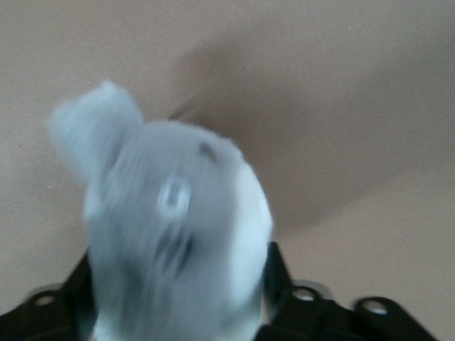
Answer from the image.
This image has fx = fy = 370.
[request] Please estimate the fingertips' distance from the plush toy at (x=177, y=211).
[reply] 0.053 m from the fingertips.
